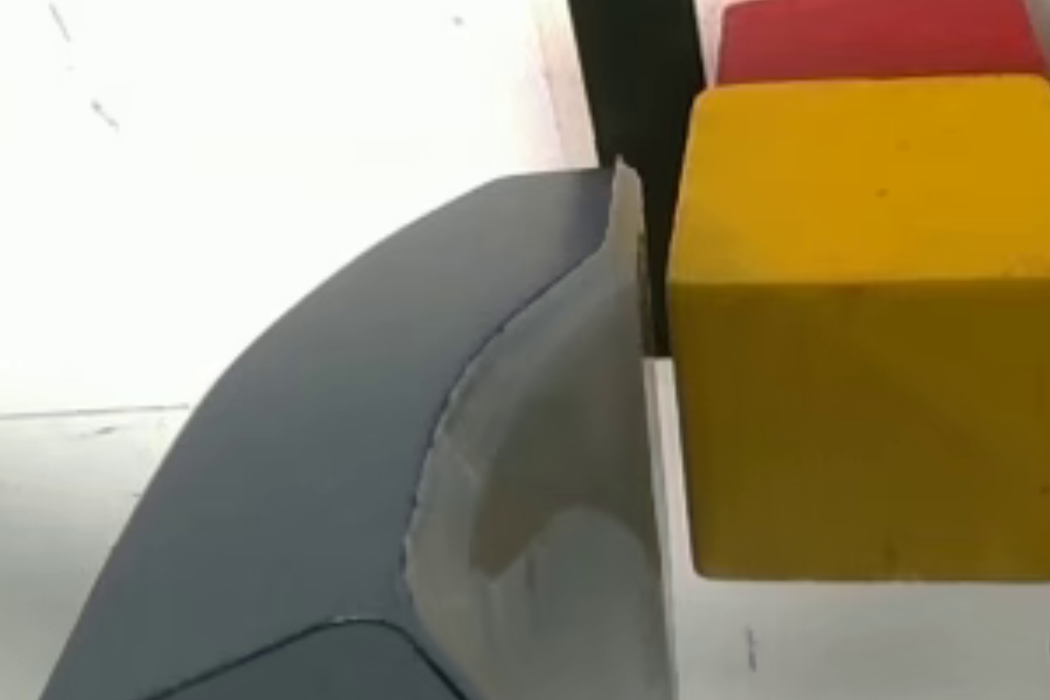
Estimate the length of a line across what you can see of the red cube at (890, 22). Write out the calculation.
Actual span ~ 4.1 cm
Edge pixels: (721, 28), (1032, 18)
Span in pixels = sqrt((1032 - 721)**2 + (28 - 18)**2) = 311 px
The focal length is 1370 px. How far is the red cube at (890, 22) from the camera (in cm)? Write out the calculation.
Distance = focal length * actual span / span in pixels = 1370 * 4.1 / 311 = 18.1 cm
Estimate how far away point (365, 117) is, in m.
0.212
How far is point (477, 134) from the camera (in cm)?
21.2
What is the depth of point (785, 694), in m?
0.284
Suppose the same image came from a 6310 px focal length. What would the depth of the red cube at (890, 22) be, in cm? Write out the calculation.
Distance = focal length * actual span / span in pixels = 6310 * 4.1 / 311 = 83.2 cm
